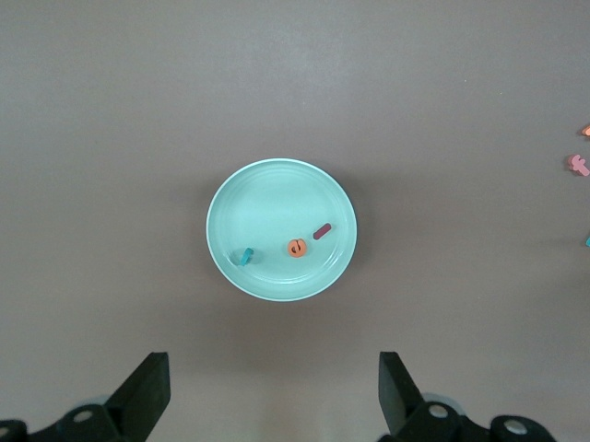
**Report the distance the green plate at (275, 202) lies ahead of the fingertips along the gripper's heading. I need it in cm.**
32.2 centimeters along the approach axis.

**I'm aiming for the green plate: left or right from here?**
Left.

**Need the vertical delta between the gripper's pointing axis and the green plate in end-effector coordinates. I need it in cm.**
6.5 centimeters up relative to the gripper axis.

